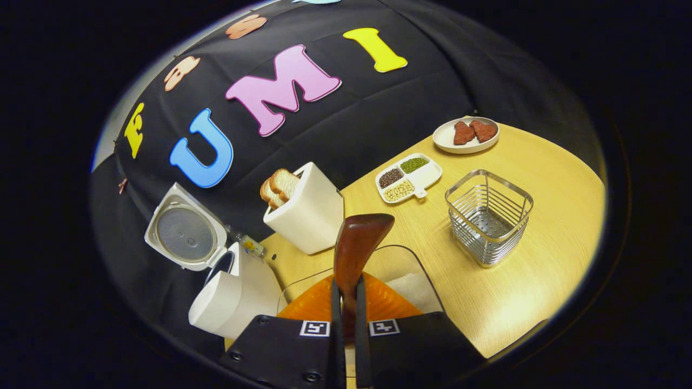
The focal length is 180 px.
Where in the image can you see a white toaster? It may not be in the frame, in which case answer 'N/A'.
(305, 210)
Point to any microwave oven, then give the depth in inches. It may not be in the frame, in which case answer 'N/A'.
N/A
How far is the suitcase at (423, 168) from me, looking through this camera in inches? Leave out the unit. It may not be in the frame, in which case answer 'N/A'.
N/A
Straight-line distance, the surface at (325, 108) to the surface at (463, 126) in inches? Leave out the unit.
18.5
Find out if the surface at (270, 296) is farther than 4.6 inches from the camera
yep
